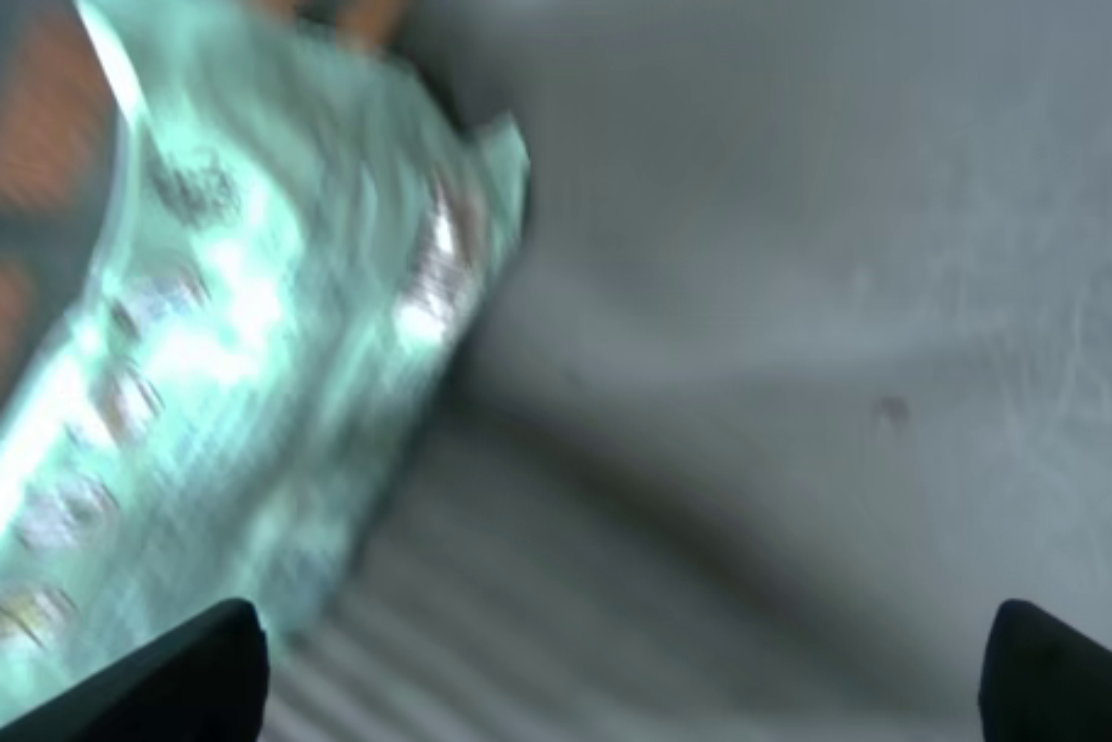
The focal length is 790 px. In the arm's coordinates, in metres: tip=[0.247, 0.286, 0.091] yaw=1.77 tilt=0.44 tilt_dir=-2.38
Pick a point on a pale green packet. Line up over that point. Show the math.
Pale green packet: pixel (188, 458)
Where the gripper would land: (690, 501)
Gap right in the image ≈ -0.074 m
Gap up in the image ≈ 0.015 m
Image right, in the arm's axes = (cos(yaw), sin(yaw)) = (cos(1.77), sin(1.77)) = (-0.198, 0.980)
Image up, in the arm's axes = (-sin(yaw), cos(yaw)) = (-0.980, -0.198)
Move = gap right × image right + gap up × image up = -0.074 × (-0.198, 0.980) + 0.015 × (-0.980, -0.198) = (0.000, -0.075) m
Goal = tip + move = (0.247, 0.286) + (0.000, -0.075) = (0.247, 0.211) m
Length of the move = √(0.000² + (-0.075)²) = 0.075 m
Lined up to begin with (within 0.02 m)? 0.075 ≥ 0.02, so no
